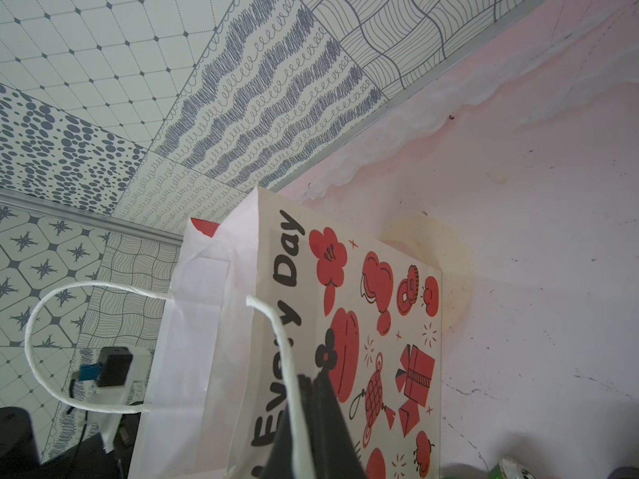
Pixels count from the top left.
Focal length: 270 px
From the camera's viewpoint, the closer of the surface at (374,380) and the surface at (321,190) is the surface at (374,380).
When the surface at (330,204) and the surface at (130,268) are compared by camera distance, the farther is the surface at (130,268).
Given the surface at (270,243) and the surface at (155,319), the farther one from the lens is the surface at (155,319).
